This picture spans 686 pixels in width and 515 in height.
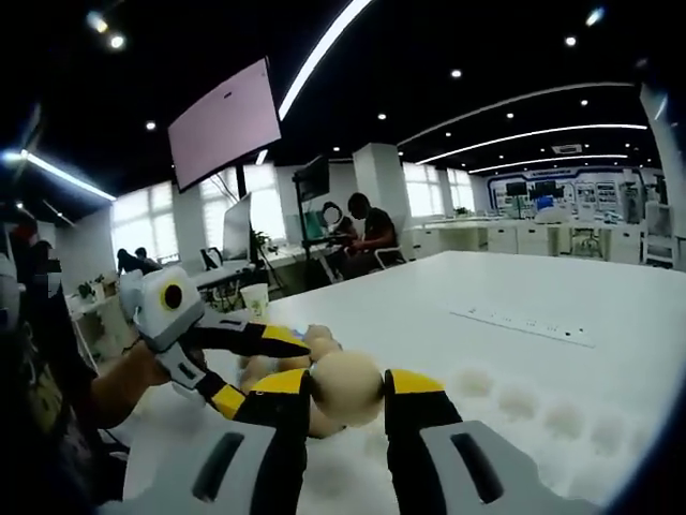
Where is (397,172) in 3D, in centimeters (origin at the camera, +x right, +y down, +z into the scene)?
(103.9, -191.9, 429.3)

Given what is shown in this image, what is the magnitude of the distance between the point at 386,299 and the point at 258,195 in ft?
14.529

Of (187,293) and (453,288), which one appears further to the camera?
(453,288)

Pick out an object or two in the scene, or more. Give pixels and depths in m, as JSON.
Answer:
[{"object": "paper cup", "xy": [255, 300], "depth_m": 0.518}, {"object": "dimpled white tray", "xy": [515, 402], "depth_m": 0.153}, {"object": "tray eggs", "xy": [317, 339], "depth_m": 0.281}, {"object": "pale egg", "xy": [346, 387], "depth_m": 0.094}, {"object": "long strip", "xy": [520, 323], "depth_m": 0.292}]

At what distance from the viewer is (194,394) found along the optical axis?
0.129 meters

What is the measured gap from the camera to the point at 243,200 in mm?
726

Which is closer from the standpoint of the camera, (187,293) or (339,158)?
(187,293)

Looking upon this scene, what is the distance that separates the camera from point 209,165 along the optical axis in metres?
0.702

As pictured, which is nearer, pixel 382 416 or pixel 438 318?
pixel 382 416

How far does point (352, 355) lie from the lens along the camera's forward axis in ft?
0.357

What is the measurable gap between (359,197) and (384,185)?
2.084 meters

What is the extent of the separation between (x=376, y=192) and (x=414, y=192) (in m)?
1.849

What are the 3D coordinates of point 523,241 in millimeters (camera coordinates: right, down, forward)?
(1917, -256, 1891)

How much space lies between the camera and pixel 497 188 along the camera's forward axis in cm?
547.1

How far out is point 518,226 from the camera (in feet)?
6.338

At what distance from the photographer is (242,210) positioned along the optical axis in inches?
28.66

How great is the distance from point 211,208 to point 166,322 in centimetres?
473.7

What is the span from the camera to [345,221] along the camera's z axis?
2.750m
